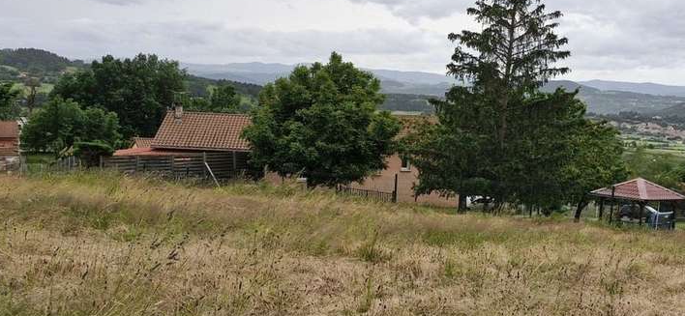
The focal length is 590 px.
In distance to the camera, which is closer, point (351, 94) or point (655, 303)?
point (655, 303)

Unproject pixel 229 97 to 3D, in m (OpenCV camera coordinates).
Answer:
(-14.02, -7.57, 74.17)

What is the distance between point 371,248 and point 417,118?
87.3 feet

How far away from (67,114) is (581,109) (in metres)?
56.2

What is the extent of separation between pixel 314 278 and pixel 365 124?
22478 mm

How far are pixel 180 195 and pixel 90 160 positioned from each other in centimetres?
2112

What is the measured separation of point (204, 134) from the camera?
36.9 metres

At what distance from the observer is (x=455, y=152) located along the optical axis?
2338cm

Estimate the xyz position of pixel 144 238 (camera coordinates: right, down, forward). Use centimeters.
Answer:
(-219, 90, 658)

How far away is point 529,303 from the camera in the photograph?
4.84m

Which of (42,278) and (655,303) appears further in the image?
(655,303)

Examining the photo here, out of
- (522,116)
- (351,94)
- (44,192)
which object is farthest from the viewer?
(351,94)

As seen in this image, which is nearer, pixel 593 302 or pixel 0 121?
pixel 593 302

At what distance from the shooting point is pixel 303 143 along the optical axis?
2702 centimetres

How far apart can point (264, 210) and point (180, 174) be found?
493 inches

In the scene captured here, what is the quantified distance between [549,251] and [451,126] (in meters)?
17.4

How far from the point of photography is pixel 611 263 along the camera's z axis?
693 centimetres

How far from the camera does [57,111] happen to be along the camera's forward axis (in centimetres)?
6809

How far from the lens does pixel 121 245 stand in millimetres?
6066

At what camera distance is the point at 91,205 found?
27.1 ft

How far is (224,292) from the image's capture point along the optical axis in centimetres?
439

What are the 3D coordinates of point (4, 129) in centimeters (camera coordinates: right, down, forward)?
(-4100, -347, 7280)

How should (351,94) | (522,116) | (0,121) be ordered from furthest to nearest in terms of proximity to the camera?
(0,121), (351,94), (522,116)
